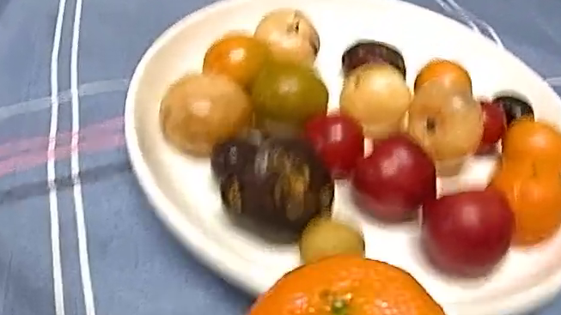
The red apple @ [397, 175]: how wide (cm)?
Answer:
The breadth of the red apple @ [397, 175] is about 3.8 cm.
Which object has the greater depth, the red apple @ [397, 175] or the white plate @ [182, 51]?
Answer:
Between the red apple @ [397, 175] and the white plate @ [182, 51], the object deeper in the scene is the white plate.
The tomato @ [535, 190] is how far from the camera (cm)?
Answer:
In camera coordinates, the tomato @ [535, 190] has a depth of 24.0 cm.
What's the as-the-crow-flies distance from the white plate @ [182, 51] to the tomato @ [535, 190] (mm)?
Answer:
The white plate @ [182, 51] and the tomato @ [535, 190] are 201 mm apart.
